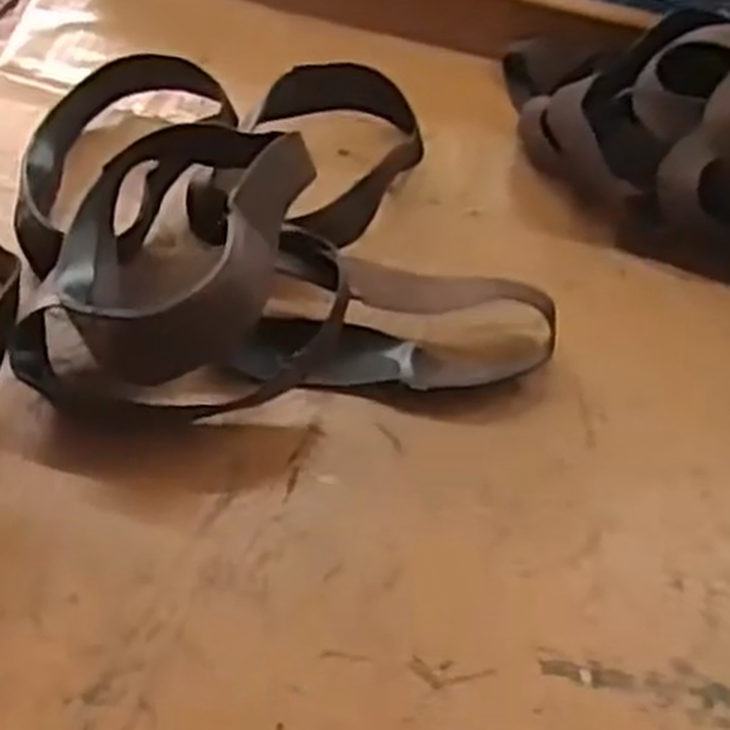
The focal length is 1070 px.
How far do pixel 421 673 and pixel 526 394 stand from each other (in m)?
0.219

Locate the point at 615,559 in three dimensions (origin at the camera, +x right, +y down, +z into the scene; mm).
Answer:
(166, 133, 759)

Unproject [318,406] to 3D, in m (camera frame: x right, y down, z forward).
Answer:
(-0.036, 0.031, 0.795)

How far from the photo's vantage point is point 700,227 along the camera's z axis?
0.900 metres

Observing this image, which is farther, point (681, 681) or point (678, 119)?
point (678, 119)

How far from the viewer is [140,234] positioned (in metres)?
0.833

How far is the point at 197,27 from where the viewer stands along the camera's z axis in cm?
102.2

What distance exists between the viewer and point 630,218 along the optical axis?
0.929 meters

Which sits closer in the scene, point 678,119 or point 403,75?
point 678,119

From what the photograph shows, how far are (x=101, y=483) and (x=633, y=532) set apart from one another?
371mm

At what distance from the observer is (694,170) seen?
2.868ft

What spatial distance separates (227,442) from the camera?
2.558ft

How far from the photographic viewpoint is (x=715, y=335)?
891 mm

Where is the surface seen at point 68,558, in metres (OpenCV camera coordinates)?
(-0.202, 0.133, 0.705)

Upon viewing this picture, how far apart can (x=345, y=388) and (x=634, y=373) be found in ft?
0.741

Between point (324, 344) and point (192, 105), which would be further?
point (192, 105)

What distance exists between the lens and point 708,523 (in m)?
0.785

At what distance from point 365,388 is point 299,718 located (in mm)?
250

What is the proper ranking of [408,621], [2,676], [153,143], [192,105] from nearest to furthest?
[2,676], [408,621], [153,143], [192,105]

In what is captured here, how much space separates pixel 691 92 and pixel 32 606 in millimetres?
627

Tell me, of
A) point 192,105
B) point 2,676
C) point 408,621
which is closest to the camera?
point 2,676

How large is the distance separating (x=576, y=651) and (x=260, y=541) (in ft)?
0.718

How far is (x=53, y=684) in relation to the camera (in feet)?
2.145
